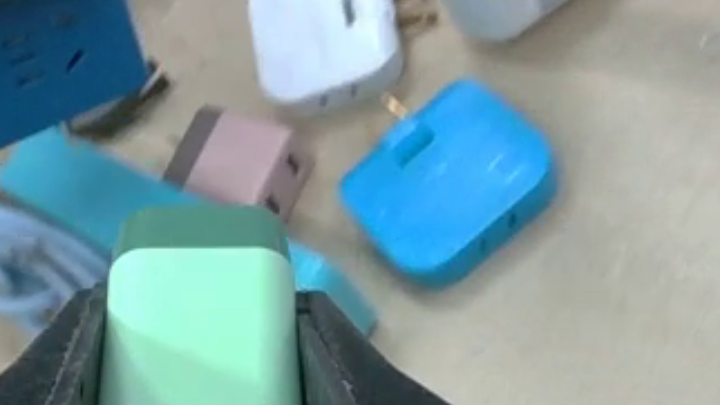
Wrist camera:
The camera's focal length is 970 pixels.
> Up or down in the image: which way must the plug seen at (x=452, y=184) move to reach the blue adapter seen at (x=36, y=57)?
Up
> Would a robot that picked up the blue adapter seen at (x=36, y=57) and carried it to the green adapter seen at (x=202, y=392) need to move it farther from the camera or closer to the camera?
Closer
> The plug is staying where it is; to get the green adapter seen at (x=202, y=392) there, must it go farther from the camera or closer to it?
Farther
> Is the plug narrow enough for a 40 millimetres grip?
Nope
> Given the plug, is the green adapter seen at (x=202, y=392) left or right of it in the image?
Left
